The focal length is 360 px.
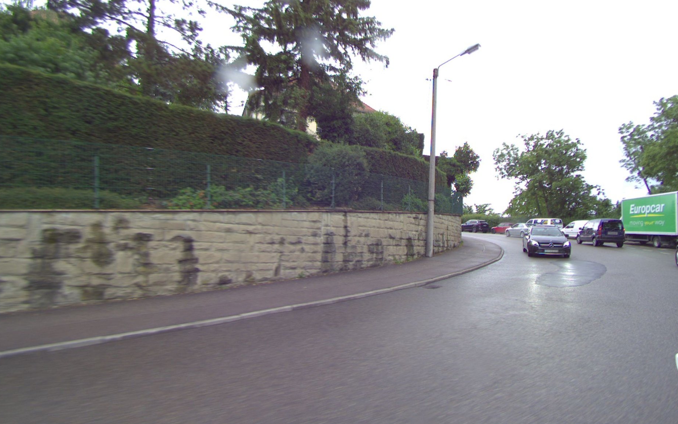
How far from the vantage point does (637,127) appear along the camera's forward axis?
40372 mm

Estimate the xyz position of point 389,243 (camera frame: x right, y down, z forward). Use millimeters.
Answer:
(1858, 1111, 13211)

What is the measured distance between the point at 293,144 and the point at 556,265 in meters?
10.4

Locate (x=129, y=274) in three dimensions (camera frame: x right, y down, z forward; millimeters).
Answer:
(-4229, 1211, 7344)

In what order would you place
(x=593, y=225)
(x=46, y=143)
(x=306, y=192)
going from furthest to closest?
(x=593, y=225)
(x=306, y=192)
(x=46, y=143)

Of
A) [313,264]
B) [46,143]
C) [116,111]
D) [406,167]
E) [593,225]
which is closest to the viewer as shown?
[46,143]

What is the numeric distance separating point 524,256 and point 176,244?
14.9 meters

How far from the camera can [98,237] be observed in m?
7.11

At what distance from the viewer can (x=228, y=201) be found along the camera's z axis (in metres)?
9.10

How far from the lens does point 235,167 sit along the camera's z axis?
956cm

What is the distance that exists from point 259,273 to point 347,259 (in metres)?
3.24

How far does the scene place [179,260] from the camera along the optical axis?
7956 millimetres

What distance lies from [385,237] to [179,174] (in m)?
7.25

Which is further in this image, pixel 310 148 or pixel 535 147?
pixel 535 147

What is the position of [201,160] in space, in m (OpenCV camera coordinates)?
(-3.37, -1.21, 8.92)

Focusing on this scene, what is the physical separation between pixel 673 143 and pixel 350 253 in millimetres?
24777

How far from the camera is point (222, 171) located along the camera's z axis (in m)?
9.30

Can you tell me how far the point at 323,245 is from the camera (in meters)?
10.7

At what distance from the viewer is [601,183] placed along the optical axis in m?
44.2

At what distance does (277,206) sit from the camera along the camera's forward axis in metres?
9.87

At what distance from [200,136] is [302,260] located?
4067 mm

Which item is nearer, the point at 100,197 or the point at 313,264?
the point at 100,197

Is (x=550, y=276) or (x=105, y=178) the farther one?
(x=550, y=276)
